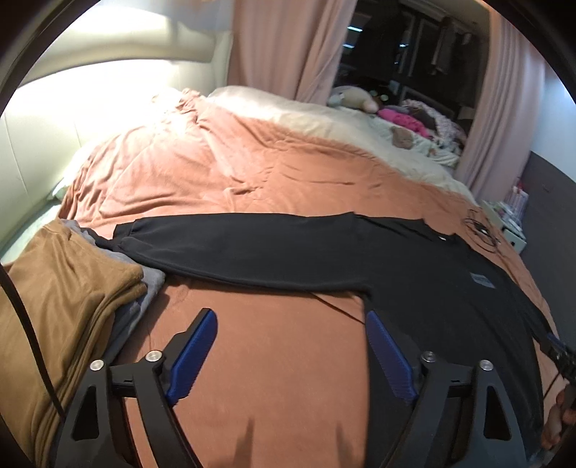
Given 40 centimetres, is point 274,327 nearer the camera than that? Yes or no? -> yes
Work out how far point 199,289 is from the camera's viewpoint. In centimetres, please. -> The camera is 27.6 centimetres from point 199,289.
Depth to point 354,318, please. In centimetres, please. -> Looks like 29.4 centimetres.
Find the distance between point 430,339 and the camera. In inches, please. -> It's roughly 10.8 inches from the lens.
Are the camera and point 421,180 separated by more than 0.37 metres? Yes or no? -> yes
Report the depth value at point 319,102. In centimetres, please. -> The camera is 117.7 centimetres from point 319,102.
